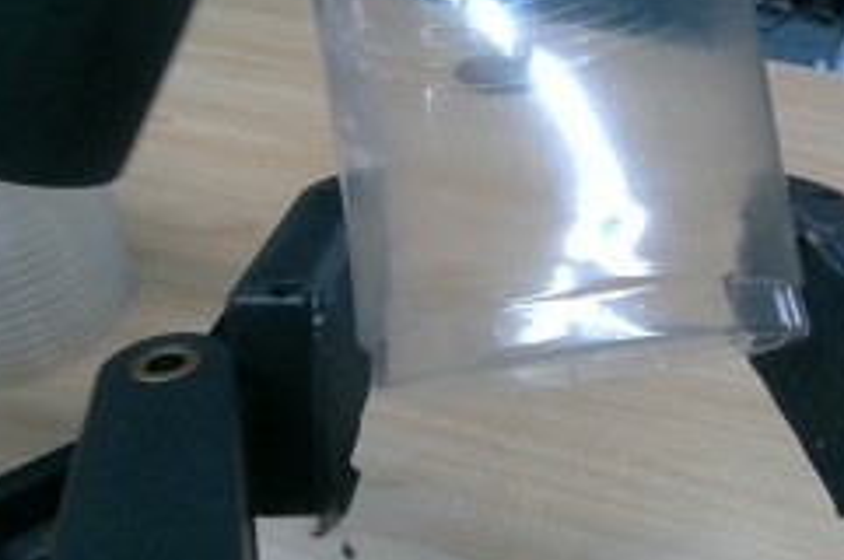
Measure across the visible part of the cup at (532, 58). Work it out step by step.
Actual size ≈ 4.6 cm
Opposite edges: (331, 93), (755, 21)
Apparent size = sqrt((755 - 331)^2 + (93 - 21)^2) = 430 px
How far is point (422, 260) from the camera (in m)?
0.07
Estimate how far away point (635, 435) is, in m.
0.25
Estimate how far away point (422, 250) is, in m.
0.07
